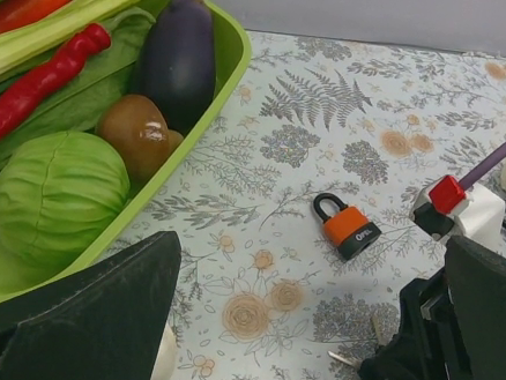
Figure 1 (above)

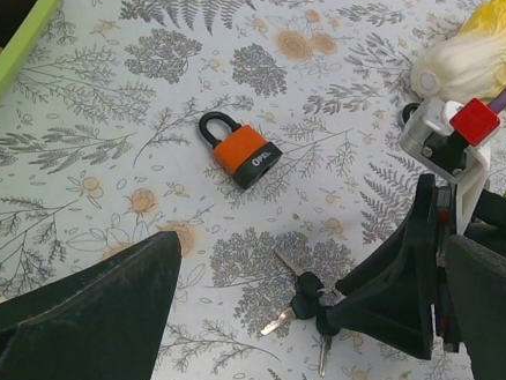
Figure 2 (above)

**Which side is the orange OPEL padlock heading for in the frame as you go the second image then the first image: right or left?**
right

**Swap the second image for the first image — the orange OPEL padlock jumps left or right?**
right

